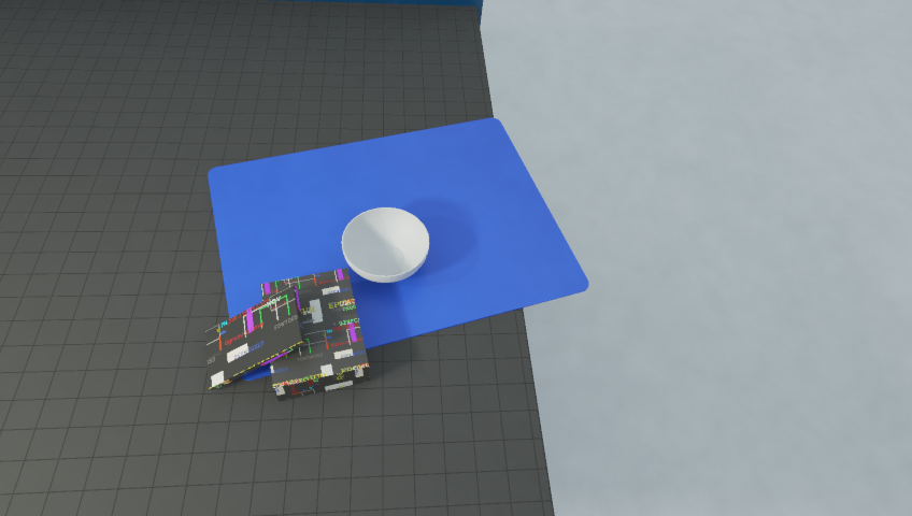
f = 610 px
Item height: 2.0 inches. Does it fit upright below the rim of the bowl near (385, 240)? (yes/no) No
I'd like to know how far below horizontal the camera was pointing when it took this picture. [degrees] 54
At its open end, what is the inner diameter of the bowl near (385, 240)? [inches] 3.9
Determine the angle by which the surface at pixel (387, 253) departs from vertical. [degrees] 90
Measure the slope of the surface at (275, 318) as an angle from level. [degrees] 29
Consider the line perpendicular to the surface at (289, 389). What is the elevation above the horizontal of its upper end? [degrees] 1
